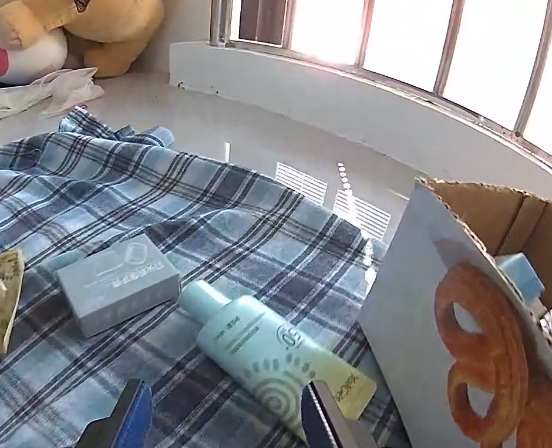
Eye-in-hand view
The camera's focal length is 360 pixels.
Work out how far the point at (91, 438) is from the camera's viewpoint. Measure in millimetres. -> 71 mm from the camera.
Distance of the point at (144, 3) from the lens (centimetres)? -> It's roughly 56.6 cm from the lens.
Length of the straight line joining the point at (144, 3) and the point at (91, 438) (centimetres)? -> Best guess: 72.0 cm.
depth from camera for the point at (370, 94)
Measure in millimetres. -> The camera is 445 mm from the point at (370, 94).
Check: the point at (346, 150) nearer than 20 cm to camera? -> no
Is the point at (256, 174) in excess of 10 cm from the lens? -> yes
